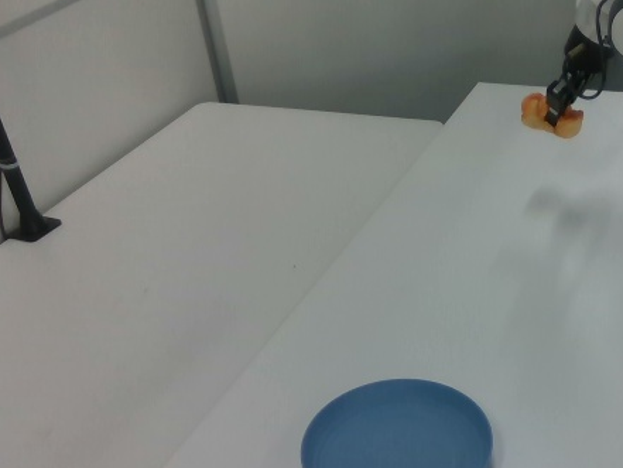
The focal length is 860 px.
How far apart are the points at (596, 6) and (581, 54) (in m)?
0.080
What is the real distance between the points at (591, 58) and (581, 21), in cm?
5.7
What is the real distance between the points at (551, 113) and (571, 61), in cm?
11.5
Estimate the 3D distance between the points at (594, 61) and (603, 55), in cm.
1.6
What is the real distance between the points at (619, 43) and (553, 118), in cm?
28.6
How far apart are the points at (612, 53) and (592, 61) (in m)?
0.031
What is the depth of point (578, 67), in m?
1.290
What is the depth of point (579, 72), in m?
1.303
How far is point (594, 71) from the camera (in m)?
1.291
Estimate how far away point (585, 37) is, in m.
1.272
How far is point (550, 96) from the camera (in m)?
1.336
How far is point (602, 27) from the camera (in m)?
1.222
